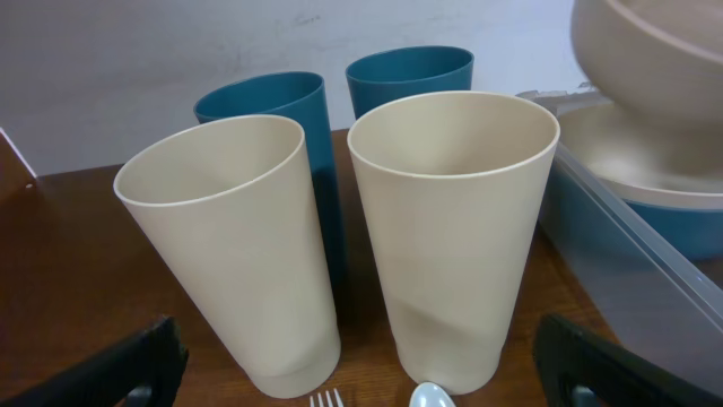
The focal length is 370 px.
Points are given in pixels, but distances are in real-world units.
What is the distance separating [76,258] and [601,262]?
51.2 centimetres

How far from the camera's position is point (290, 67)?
20.47 inches

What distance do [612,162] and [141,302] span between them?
1.541 feet

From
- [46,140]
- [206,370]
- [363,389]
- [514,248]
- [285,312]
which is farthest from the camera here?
[46,140]

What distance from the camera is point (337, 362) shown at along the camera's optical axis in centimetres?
25.8

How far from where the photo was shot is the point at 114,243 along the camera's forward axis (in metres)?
0.42

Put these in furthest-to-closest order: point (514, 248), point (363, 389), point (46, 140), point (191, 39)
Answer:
1. point (46, 140)
2. point (191, 39)
3. point (363, 389)
4. point (514, 248)

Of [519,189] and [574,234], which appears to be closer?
[519,189]

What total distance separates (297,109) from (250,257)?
0.10 meters

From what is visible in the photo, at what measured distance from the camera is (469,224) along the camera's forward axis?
0.14 metres

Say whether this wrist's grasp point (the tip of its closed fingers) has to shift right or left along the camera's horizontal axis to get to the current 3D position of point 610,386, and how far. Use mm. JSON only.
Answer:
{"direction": "right", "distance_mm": 47}

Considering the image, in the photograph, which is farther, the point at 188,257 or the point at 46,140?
the point at 46,140

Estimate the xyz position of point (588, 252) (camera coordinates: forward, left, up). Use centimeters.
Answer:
(25.2, -15.6, -3.4)

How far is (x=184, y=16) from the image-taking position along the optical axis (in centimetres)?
48.1

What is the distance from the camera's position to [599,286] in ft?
0.82

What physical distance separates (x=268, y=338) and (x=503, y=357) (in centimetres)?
15.5

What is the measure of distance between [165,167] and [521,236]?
0.18 meters

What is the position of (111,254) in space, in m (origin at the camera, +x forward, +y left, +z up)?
(0.406, 0.281, -0.057)

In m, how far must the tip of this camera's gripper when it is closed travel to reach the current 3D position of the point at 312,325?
0.12

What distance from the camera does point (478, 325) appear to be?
0.18m

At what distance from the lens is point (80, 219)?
48.1 cm

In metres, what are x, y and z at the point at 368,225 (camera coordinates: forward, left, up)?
(0.175, -0.003, -0.010)

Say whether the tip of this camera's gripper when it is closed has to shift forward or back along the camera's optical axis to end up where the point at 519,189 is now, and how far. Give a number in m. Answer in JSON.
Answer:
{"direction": "forward", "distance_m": 0.040}

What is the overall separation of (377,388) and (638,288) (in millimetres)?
165

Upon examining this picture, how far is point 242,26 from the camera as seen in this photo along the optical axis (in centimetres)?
48.8

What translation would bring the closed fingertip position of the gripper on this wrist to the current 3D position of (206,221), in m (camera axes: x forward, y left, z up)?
(0.049, 0.061, 0.027)

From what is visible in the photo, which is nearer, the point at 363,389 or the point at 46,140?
the point at 363,389
